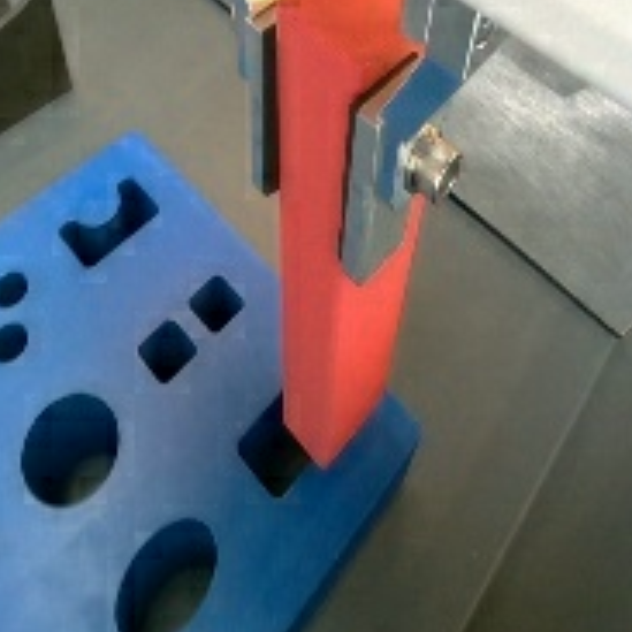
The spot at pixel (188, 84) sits 44 centimetres from the camera.
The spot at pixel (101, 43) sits 46 centimetres from the camera.
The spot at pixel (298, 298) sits 18 centimetres from the camera.
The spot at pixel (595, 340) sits 36 centimetres from the camera.
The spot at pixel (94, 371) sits 26 centimetres from the camera.
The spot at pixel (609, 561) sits 21 centimetres from the camera.
